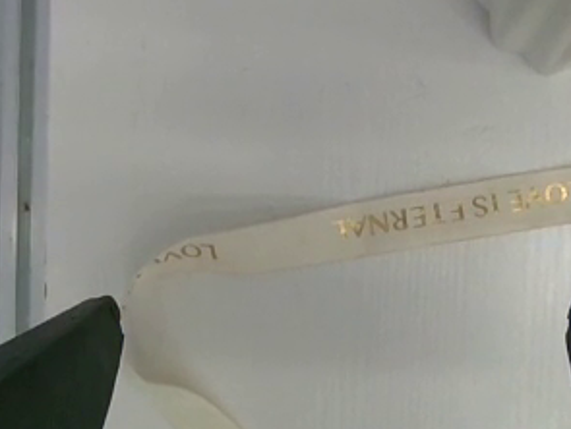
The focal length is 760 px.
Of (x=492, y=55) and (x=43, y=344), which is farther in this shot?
(x=492, y=55)

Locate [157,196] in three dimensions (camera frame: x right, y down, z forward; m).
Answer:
(-0.060, -0.008, 0.367)

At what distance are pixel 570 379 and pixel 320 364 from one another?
0.114 m

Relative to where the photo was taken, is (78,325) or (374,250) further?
(374,250)

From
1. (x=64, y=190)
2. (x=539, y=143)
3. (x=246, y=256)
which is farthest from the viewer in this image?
(x=64, y=190)

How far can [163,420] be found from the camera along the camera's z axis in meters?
0.369

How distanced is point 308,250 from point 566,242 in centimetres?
11.6

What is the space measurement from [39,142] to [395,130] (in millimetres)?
177

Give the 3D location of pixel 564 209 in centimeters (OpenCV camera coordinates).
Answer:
(12.4, -0.2, 33.0)

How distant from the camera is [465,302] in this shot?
0.339m

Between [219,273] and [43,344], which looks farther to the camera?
[219,273]

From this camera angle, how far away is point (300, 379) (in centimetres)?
35.5

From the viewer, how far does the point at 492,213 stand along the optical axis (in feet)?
1.101

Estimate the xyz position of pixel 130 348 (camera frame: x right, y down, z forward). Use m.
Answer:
(-0.072, 0.063, 0.361)

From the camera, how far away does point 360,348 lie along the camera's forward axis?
349 millimetres

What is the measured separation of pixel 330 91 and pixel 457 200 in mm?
77

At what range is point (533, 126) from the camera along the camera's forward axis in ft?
1.089

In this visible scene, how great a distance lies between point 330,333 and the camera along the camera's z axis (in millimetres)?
352

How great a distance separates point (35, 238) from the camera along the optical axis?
39.1cm

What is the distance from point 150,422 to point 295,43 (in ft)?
0.634

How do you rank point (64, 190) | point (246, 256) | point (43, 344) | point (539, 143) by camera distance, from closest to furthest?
point (43, 344)
point (539, 143)
point (246, 256)
point (64, 190)

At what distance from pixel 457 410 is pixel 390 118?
0.137 meters

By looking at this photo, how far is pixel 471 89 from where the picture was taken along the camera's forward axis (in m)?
0.337
